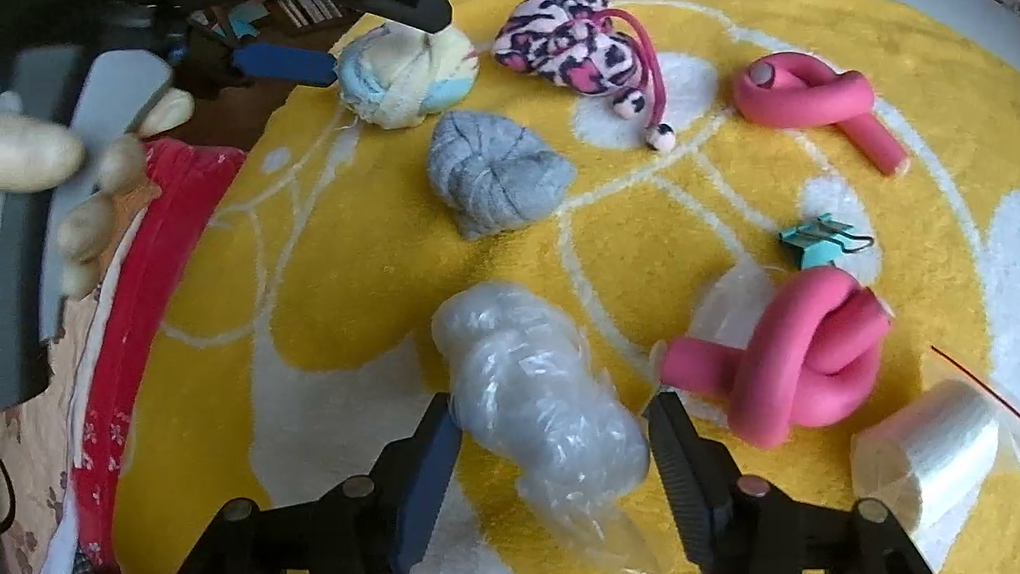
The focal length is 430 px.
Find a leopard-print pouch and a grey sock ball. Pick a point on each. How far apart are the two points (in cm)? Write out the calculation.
Leopard-print pouch: pixel (577, 36), depth ≈ 16.1 cm
Grey sock ball: pixel (496, 177), depth ≈ 13.6 cm
Offset across the image ≈ 7.6 cm
Depth offset = 16.1 - 13.6 = 2.5 cm
Distance = √(offset across the image² + depth offset²) = √(7.6² + 2.5²) = 8.0 cm
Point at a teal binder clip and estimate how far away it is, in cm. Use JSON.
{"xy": [823, 240], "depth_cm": 12.5}
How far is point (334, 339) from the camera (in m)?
0.162
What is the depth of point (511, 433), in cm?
10.1
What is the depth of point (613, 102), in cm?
16.8
